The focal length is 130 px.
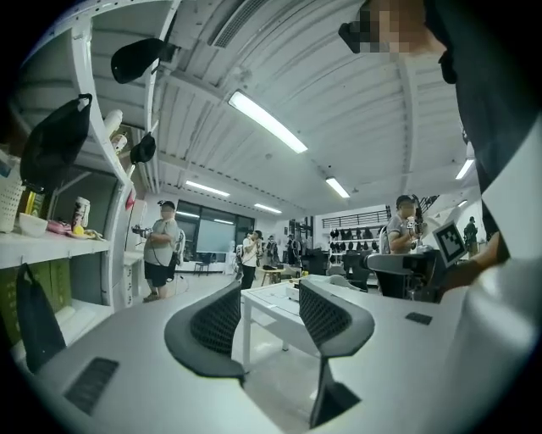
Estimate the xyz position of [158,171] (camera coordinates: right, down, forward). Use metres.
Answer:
(-3.228, -1.338, 2.890)

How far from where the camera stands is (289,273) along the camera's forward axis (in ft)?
9.114

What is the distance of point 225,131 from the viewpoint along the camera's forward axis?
1.864 metres

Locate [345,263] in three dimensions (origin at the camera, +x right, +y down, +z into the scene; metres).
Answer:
(2.162, 1.299, 3.202)

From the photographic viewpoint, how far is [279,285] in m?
1.079

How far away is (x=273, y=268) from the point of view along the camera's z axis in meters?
2.431

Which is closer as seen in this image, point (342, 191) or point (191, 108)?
point (191, 108)

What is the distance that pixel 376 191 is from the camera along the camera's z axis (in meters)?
3.308

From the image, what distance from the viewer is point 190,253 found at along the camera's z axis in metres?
4.126

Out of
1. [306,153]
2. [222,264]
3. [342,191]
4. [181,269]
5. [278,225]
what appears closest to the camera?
[306,153]

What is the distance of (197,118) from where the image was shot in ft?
5.071

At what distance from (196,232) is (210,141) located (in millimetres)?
3471

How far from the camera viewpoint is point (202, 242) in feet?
14.654

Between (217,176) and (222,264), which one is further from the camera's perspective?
(222,264)

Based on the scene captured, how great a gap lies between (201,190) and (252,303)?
4.400 metres

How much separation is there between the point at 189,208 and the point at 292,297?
483.7 cm

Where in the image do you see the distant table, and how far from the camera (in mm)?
(268,298), 753 mm

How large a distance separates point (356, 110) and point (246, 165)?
7.743ft
